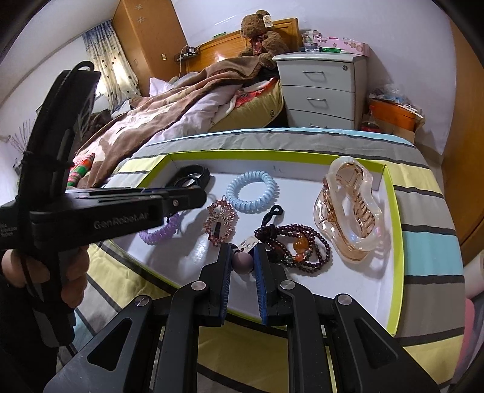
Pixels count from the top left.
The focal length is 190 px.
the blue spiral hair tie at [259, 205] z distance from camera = 6.9 inches
